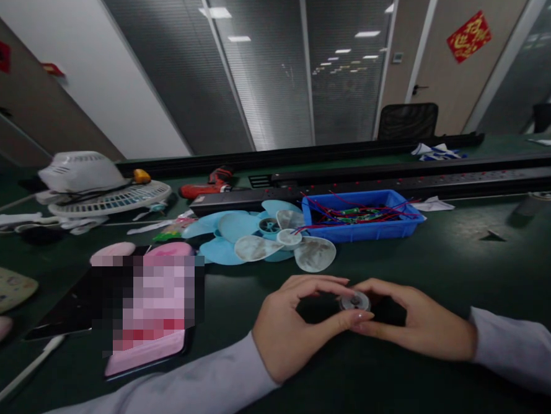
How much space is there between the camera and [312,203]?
0.397m

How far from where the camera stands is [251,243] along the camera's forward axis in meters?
0.329

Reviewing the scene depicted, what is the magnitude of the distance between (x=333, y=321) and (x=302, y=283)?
5.2 centimetres

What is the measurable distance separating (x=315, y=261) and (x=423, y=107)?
194.3 cm

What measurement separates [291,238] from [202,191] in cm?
32.6

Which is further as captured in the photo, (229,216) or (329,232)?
(229,216)

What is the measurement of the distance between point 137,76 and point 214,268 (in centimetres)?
309.0

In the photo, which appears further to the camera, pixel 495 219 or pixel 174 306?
pixel 495 219

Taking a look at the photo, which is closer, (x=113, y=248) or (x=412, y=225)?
(x=412, y=225)

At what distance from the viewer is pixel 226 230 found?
0.354 meters

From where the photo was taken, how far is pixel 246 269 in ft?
1.088

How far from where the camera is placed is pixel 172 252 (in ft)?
1.218

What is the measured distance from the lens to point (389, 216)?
330 millimetres

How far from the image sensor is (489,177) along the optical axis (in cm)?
37.0

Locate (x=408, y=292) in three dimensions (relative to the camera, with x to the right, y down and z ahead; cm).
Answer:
(14.0, 12.1, 18.2)

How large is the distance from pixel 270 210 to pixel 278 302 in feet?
0.787

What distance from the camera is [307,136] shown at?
2.658 meters

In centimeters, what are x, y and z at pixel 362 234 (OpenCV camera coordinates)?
(14.9, 6.2, 31.3)

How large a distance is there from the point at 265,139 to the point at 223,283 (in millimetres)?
2871

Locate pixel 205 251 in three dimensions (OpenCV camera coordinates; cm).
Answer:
(-10.9, 9.4, 34.5)

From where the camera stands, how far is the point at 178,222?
0.487 m
